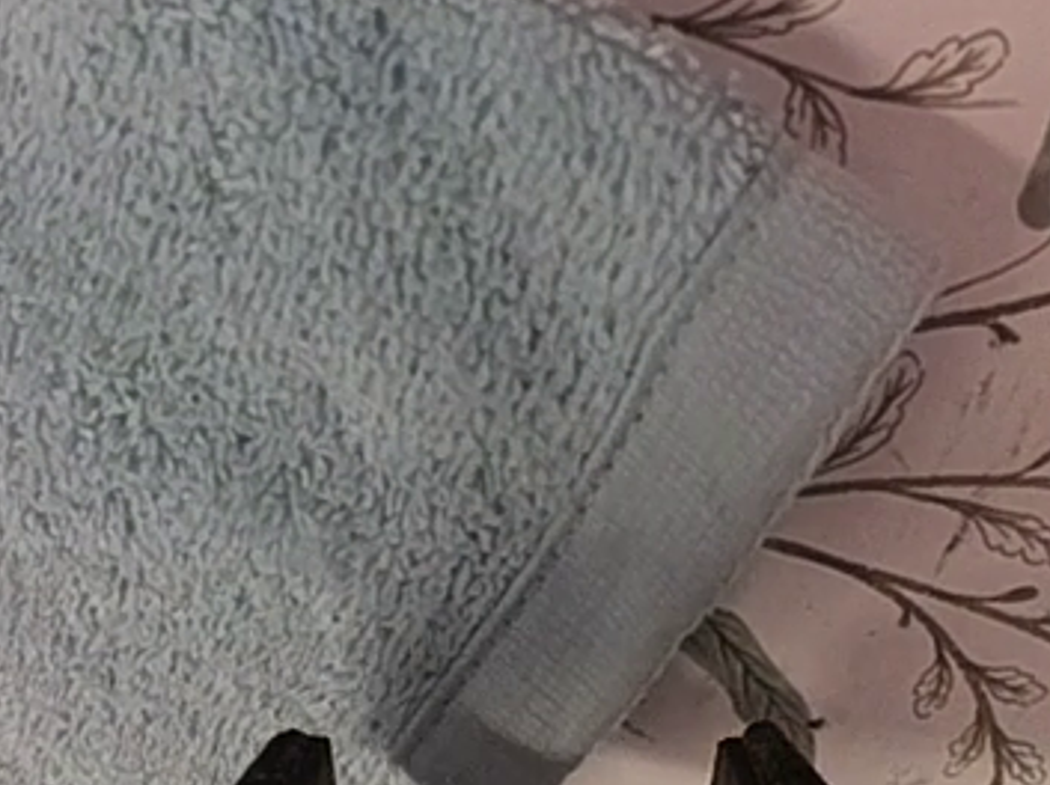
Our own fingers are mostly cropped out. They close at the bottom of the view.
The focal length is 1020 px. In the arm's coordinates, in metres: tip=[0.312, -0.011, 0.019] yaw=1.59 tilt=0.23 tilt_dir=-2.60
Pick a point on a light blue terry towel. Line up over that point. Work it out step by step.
Light blue terry towel: pixel (159, 313)
Going straight down, the gripper lands at: (531, 727)
Offset right in the image: about -0.036 m
Offset up in the image: about 0.046 m
Image right, in the arm's axes = (cos(yaw), sin(yaw)) = (cos(1.59), sin(1.59)) = (-0.019, 1.000)
Image up, in the arm's axes = (-sin(yaw), cos(yaw)) = (-1.000, -0.019)
Move = offset right * image right + offset up * image up = -0.036 * (-0.019, 1.000) + 0.046 * (-1.000, -0.019) = (-0.045, -0.037) m
Goal = tip + move = (0.312, -0.011) + (-0.045, -0.037) = (0.267, -0.048) m
Distance to move = sqrt((-0.045)^2 + (-0.037)^2) = 0.058 m
Already lined up (within 0.02 m)? 0.058 >= 0.02, so no
